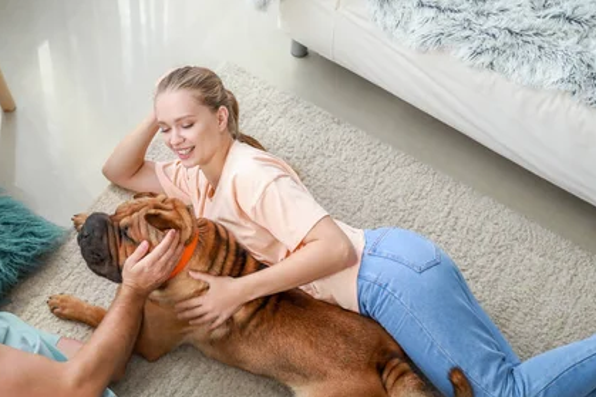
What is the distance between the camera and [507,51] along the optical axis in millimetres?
2210

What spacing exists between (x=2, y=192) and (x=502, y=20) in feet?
5.23

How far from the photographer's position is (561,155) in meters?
2.26

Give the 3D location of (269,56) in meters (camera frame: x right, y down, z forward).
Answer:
(-0.10, -0.51, 2.79)

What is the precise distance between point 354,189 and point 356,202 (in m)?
0.05

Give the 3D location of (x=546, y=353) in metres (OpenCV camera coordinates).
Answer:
(0.60, 0.38, 1.90)

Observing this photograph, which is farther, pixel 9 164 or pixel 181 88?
pixel 9 164

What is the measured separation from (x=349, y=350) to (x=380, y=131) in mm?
998

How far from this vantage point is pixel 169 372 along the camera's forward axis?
2092 millimetres

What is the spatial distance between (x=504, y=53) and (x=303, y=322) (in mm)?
974

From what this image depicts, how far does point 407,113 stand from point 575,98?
2.04ft

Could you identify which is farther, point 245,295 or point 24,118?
point 24,118

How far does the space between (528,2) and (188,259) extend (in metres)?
1.26

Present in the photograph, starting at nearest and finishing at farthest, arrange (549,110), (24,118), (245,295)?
(245,295)
(549,110)
(24,118)

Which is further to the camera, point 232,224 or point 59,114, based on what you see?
point 59,114

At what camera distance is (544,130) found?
223 cm

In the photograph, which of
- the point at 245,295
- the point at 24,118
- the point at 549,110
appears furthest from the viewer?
the point at 24,118

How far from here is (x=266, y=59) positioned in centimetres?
278

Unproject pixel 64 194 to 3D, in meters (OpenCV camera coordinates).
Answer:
(-0.74, -0.01, 2.42)

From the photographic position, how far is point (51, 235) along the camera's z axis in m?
2.26

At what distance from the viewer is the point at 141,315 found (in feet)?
6.21

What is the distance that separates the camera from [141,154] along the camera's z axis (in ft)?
7.37

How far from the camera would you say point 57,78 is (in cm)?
269
